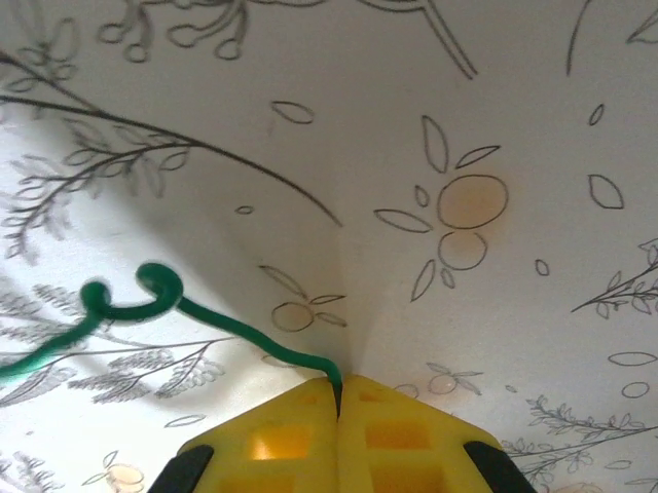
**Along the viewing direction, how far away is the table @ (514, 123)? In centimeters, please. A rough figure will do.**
7 cm.

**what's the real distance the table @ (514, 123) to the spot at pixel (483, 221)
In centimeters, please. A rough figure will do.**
They're about 2 cm apart.

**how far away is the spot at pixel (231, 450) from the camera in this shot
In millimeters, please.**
I'd say 63 mm.

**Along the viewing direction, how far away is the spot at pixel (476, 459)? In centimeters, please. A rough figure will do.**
I'd say 6 cm.

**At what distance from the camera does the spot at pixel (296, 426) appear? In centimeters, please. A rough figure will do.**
7 cm.

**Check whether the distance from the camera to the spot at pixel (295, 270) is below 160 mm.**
Yes

